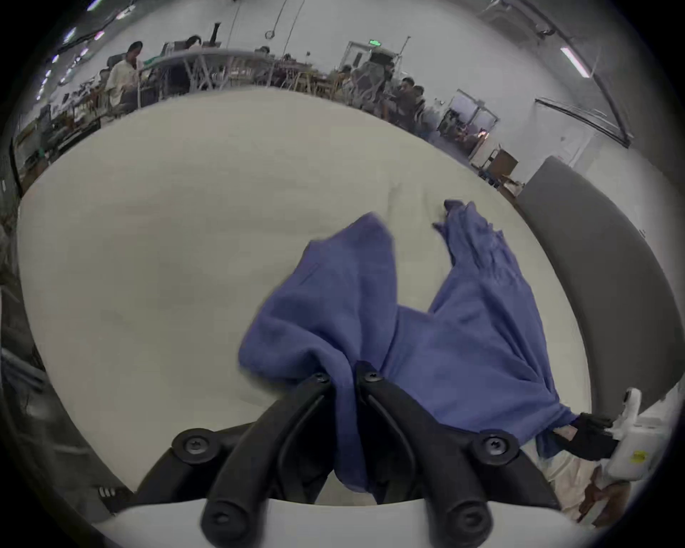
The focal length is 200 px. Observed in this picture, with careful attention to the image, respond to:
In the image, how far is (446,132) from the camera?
521.5 centimetres

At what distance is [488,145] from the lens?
185.70 inches

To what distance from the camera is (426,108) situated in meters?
4.449

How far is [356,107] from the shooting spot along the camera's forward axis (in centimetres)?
272.4

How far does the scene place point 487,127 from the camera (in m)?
4.413

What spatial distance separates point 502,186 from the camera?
3.239 m

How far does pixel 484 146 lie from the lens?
15.840 feet

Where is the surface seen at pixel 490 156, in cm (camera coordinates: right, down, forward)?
(413.9, -330.9, 406.8)

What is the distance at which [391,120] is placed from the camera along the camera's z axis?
3274 mm

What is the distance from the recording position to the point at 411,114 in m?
3.014
